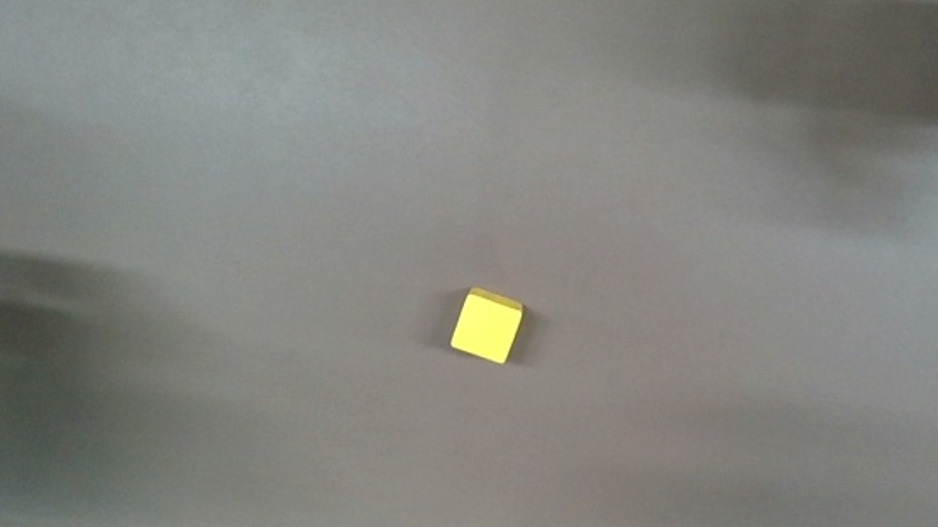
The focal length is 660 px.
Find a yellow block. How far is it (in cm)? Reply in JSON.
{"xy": [491, 317], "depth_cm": 56.4}
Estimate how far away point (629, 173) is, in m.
0.585
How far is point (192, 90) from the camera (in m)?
0.568
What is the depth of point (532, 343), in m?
0.620
